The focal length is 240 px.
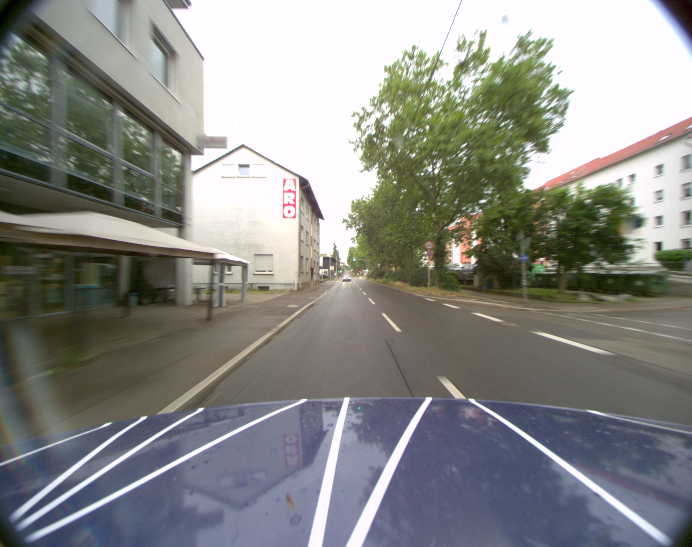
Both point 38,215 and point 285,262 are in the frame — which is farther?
point 285,262

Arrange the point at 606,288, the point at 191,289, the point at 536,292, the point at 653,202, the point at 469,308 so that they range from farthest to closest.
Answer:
1. the point at 653,202
2. the point at 536,292
3. the point at 606,288
4. the point at 469,308
5. the point at 191,289

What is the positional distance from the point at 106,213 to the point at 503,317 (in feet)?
44.1

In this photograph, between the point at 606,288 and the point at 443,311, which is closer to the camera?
the point at 443,311

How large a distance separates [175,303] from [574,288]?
85.2 ft

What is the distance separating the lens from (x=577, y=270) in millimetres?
14723

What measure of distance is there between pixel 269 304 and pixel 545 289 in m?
19.9

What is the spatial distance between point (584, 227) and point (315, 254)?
86.1 feet

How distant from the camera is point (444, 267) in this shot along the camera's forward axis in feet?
56.9

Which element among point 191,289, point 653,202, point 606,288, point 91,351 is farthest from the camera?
point 653,202

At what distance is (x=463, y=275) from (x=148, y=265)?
27643 millimetres

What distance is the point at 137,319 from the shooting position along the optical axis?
7.92m

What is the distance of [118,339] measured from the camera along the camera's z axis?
5831 millimetres

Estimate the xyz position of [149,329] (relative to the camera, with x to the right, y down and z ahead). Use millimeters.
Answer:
(-5547, 1488, 6817)

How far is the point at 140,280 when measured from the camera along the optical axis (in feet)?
33.8

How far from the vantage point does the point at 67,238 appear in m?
3.89

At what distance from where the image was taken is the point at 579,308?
461 inches

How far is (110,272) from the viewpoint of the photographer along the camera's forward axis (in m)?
9.79

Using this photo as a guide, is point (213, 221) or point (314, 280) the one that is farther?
point (314, 280)

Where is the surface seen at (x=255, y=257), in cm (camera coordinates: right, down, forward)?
(-836, -171, 2201)

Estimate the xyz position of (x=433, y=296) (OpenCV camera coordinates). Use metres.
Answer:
(5.35, 1.27, 15.15)

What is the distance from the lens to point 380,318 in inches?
354

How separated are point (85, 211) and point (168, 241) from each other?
9.65 feet
